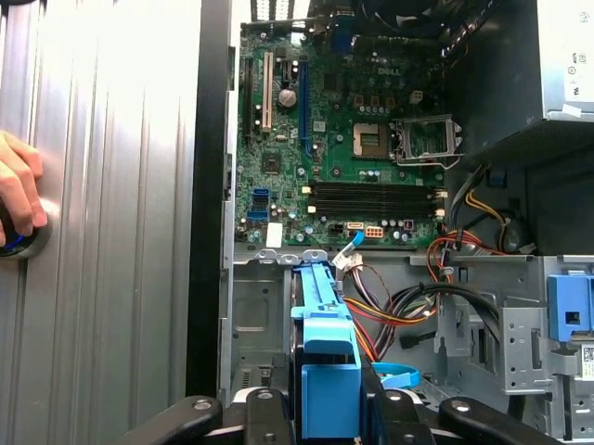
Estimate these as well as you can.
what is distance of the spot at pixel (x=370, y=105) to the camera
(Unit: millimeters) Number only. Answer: 419
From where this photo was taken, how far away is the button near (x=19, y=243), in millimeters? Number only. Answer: 367
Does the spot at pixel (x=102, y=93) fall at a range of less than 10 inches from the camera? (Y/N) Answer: N
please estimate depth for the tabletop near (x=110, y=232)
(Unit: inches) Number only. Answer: 15.8
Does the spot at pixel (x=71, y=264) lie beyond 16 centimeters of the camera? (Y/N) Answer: Y
